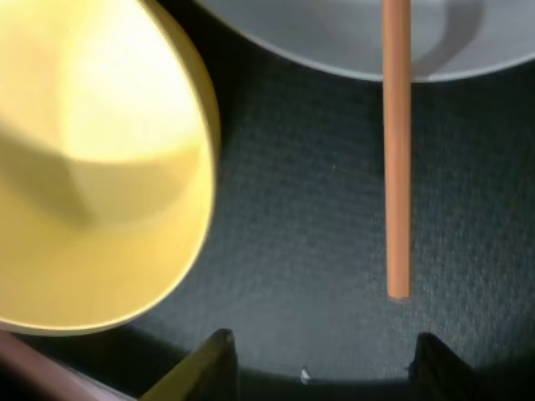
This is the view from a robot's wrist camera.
the yellow bowl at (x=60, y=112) in-plane TCP correction	Left by 0.094 metres; up by 0.033 metres.
the yellow bowl axial distance ahead of gripper	0.080 metres.
